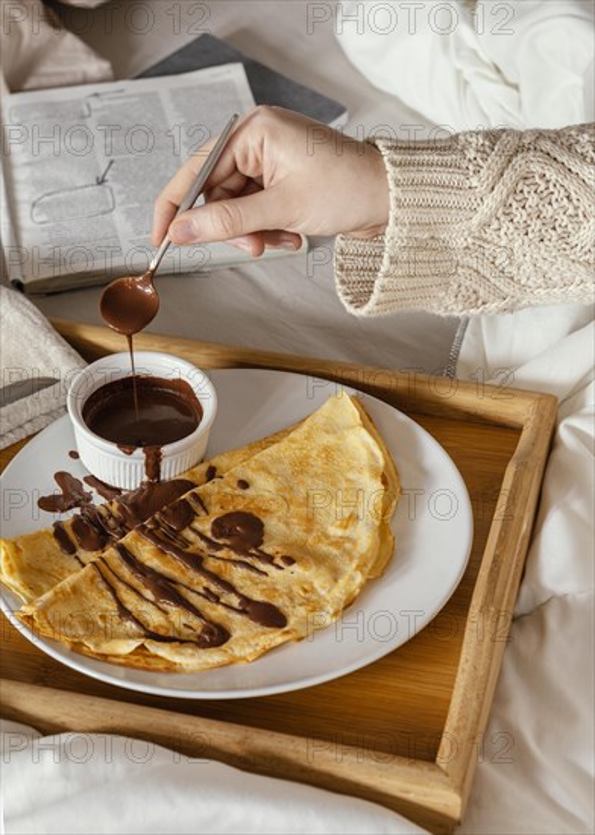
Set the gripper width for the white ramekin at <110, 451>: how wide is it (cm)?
7.7 cm

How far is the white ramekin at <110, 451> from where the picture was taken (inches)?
34.8 in

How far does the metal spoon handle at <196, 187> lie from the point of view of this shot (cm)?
94.1 cm

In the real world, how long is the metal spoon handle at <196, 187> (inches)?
3.9 in

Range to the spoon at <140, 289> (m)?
0.948 m

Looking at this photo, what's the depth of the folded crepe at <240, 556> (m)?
0.855 m

